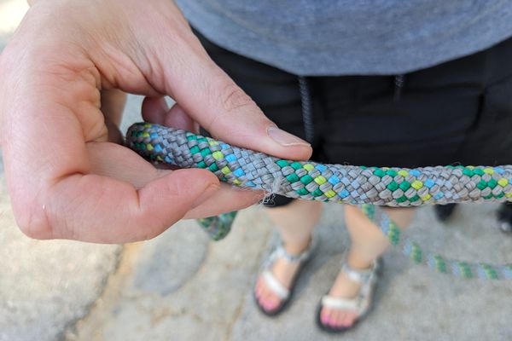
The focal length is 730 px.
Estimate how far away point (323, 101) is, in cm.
101.2
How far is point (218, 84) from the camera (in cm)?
88.9
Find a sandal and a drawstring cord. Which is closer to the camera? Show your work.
Sandal: at (274, 280), depth ≈ 148.9 cm
Drawstring cord: at (306, 109), depth ≈ 102.1 cm
Comparison: 102.1 < 148.9
Answer: drawstring cord
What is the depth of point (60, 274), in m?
1.533
